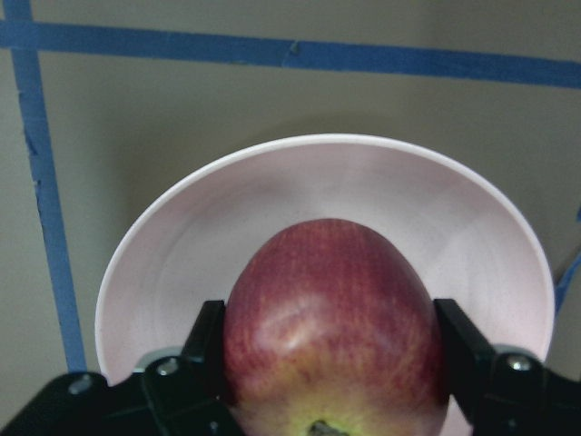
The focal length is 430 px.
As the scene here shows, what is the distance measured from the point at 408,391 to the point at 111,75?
0.150 metres

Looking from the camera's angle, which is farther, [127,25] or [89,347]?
[89,347]

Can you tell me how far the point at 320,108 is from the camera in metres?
0.168

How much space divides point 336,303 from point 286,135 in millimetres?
79

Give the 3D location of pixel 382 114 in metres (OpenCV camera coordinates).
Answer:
(0.034, -0.041, 0.170)

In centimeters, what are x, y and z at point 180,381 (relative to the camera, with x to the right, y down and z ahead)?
(-2.8, 3.9, 10.0)

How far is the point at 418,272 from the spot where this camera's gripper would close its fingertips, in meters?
0.057

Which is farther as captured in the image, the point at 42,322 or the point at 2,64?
the point at 42,322

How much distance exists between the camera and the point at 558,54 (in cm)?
16.3

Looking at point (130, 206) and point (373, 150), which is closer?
point (373, 150)

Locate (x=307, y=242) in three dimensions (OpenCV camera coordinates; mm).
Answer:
(3, 9, 142)

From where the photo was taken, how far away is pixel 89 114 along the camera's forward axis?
0.167 metres

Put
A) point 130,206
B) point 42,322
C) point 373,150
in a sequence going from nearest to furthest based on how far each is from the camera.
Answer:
point 373,150
point 130,206
point 42,322

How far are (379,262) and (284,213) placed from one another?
0.183ft

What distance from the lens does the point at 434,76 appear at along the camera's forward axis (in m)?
0.165

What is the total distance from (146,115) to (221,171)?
0.143 ft

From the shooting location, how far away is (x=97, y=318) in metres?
0.171

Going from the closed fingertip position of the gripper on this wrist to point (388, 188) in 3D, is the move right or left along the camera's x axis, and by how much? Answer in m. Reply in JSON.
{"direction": "right", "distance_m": 0.025}

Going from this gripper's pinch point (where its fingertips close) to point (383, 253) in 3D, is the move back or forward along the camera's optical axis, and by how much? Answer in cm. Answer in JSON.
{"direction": "back", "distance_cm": 1.8}

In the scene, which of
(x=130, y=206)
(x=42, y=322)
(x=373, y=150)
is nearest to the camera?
(x=373, y=150)

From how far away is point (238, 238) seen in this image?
183mm

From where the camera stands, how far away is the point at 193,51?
0.159 m

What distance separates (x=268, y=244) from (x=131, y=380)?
0.068m

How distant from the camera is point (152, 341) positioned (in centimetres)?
19.7

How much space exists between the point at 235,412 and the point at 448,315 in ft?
0.235

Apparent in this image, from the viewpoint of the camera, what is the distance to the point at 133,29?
0.509 feet

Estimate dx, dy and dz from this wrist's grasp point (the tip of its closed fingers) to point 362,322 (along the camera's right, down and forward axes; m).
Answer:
(0.006, -0.009, -0.042)
